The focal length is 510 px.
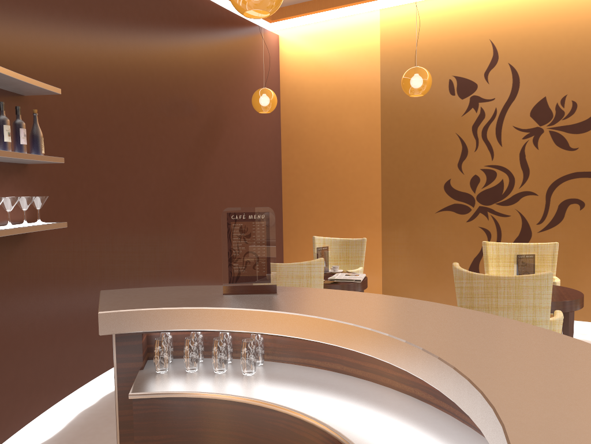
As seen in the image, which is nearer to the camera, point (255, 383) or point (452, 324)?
point (452, 324)

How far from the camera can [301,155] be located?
7239 millimetres

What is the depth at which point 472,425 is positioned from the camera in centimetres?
163

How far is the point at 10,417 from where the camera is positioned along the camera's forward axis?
10.4 feet

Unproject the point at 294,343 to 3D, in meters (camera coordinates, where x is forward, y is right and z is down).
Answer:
(2.26, -0.01, 0.53)

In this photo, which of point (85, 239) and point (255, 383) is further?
point (85, 239)

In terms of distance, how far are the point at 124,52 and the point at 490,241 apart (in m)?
4.46

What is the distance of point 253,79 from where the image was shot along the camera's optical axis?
6.75m

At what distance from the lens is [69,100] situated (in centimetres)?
385

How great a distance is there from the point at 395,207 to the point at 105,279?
12.3 feet

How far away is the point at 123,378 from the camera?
223cm

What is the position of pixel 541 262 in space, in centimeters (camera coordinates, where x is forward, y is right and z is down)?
(533, 256, 42)

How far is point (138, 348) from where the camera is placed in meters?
2.23

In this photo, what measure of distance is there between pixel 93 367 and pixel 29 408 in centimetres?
78

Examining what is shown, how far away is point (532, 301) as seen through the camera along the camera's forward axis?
3437 millimetres

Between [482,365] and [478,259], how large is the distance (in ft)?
16.4

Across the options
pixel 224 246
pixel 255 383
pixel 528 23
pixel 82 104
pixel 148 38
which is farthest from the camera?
pixel 528 23

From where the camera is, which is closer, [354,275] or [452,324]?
[452,324]

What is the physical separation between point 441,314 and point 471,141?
15.0ft

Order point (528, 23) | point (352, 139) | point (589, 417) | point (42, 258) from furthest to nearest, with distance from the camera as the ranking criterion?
point (352, 139), point (528, 23), point (42, 258), point (589, 417)

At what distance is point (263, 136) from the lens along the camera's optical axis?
6989 millimetres

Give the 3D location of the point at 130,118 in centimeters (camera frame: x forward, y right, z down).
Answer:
(465, -150, -94)

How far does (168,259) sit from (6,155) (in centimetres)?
259
